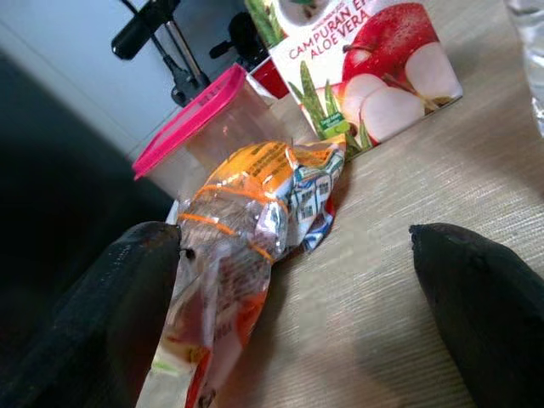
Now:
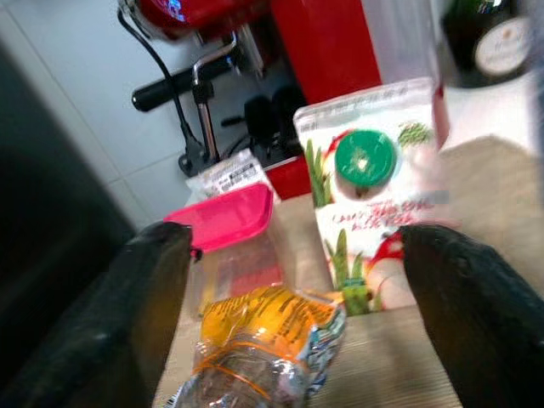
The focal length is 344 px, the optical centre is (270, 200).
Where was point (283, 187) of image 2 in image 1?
[272, 84]
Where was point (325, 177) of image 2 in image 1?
[268, 9]
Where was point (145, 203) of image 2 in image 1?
hidden
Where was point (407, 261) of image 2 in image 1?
on the gripper
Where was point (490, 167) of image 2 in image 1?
out of view
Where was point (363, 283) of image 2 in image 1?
[342, 117]
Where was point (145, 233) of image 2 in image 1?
on the gripper
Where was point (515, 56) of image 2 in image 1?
out of view
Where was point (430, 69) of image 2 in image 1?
out of view
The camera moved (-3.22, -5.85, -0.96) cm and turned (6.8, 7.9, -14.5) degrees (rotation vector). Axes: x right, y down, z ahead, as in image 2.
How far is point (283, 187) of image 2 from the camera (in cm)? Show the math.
Same point in image 1: (272, 84)
Lens distortion: small
Without the rotation = (272, 84) rotated by (-6.8, -7.9, 14.5) degrees = (249, 125)
Parallax in y = 125 − 187 = -62 px
Pixels from centre = 125 − 200 = -75 px
Depth = (focal length × move down − pixels from centre × move ahead) ÷ parallax = (344 × (-5.85) − (-75) × (-0.96)) ÷ (-62) = (-2012.4 − 72) ÷ (-62) = -2084.4 ÷ (-62) = 33.6 cm
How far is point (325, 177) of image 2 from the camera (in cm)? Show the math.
Same point in image 1: (268, 9)
Lens distortion: small
Without the rotation = (268, 9) rotated by (-6.8, -7.9, 14.5) degrees = (263, 58)
Parallax in y = 58 − 177 = -119 px
Pixels from centre = 58 − 200 = -142 px
Depth = (focal length × move down − pixels from centre × move ahead) ÷ parallax = (344 × (-5.85) − (-142) × (-0.96)) ÷ (-119) = (-2012.4 − 136.32) ÷ (-119) = -2148.72 ÷ (-119) = 18.1 cm
